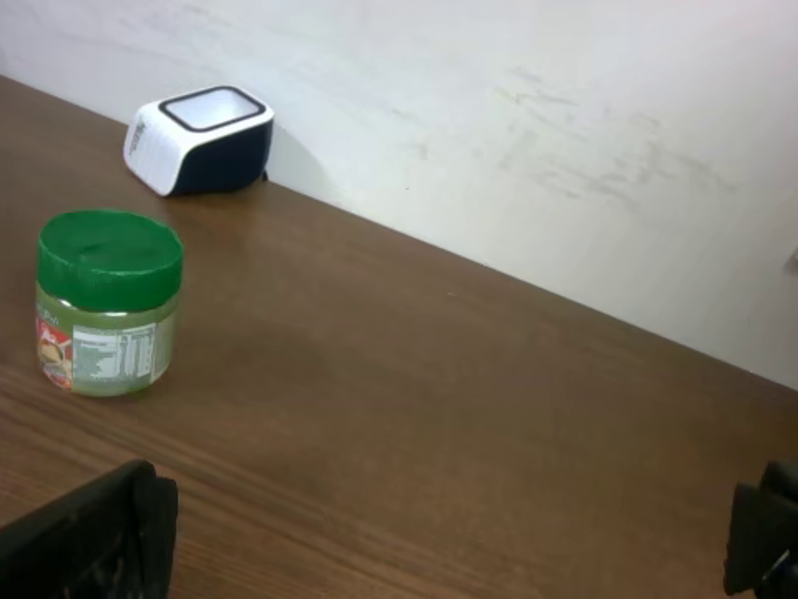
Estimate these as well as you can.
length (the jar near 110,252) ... 10.0 cm
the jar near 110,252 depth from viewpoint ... 26.7 cm
